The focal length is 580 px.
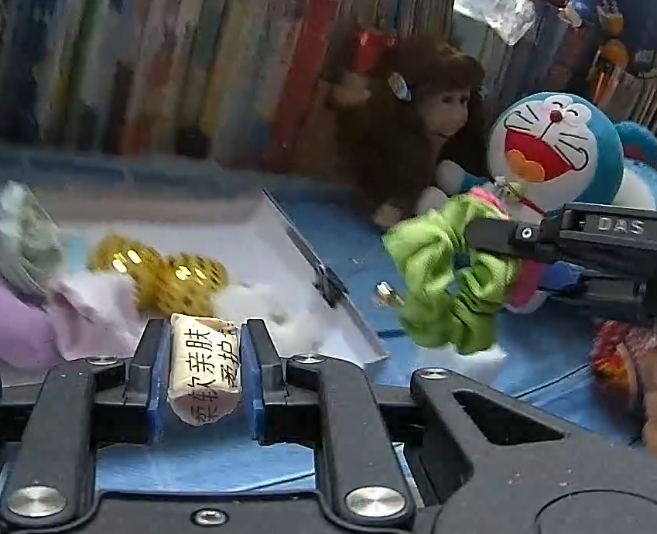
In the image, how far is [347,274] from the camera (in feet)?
1.93

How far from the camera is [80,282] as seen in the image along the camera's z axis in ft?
1.11

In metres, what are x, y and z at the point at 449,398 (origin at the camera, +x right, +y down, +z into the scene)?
(0.021, 0.023, 0.097)

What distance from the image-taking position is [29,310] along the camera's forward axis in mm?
346

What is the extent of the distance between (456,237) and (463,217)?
13mm

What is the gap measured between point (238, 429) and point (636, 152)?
2.096 feet

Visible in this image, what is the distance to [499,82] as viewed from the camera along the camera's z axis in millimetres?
795

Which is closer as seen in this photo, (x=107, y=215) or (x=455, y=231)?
(x=455, y=231)

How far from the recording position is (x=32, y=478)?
62mm

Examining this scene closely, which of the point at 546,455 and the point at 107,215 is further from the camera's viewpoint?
the point at 107,215

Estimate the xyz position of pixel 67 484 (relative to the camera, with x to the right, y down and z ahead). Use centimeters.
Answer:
(-3.0, 2.8, 6.3)

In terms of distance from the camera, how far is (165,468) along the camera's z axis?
0.34 meters

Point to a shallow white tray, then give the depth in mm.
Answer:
[239,233], 566 mm

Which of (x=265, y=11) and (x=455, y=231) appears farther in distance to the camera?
(x=265, y=11)

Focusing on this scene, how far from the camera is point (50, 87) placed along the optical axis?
49.4 centimetres

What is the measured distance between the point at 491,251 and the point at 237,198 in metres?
0.33

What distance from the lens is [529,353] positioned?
0.59m

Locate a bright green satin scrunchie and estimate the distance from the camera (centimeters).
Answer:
(441, 284), 31.5 centimeters

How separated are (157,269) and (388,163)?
0.33m
